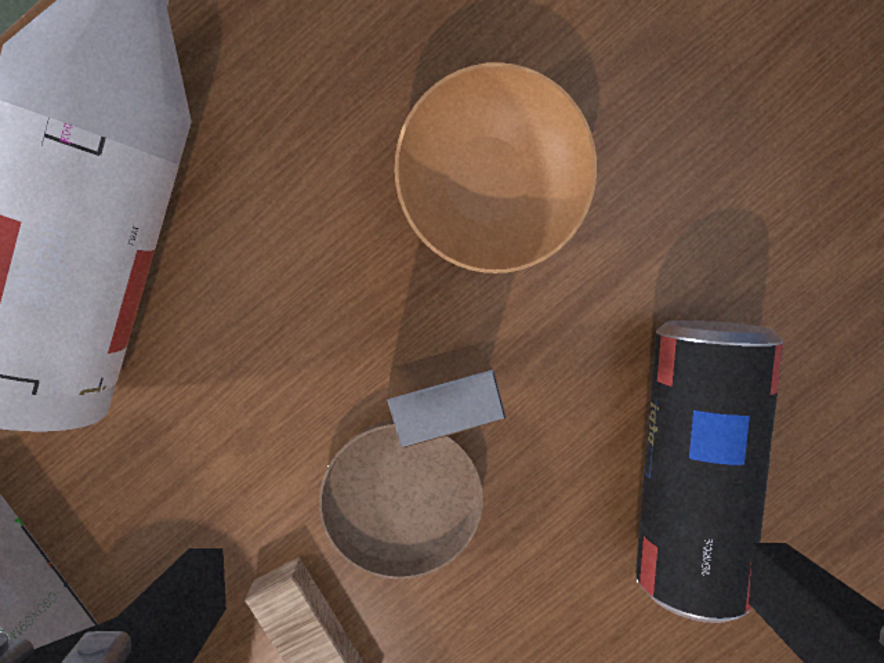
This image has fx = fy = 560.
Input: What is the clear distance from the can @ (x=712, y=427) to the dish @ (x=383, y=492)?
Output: About 79 mm
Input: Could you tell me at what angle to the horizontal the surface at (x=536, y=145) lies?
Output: About 32 deg
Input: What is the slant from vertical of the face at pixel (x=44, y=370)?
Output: About 52 deg
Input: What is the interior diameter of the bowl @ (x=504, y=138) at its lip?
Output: About 84 mm
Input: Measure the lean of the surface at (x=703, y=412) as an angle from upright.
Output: About 55 deg
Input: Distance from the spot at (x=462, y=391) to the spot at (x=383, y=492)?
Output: About 96 mm
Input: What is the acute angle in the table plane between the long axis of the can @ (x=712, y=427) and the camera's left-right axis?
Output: About 88 deg
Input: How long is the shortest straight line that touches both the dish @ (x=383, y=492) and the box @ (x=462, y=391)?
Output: About 5 mm
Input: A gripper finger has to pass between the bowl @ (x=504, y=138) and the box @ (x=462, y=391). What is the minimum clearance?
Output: About 37 mm
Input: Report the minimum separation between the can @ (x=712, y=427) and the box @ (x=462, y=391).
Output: About 78 mm
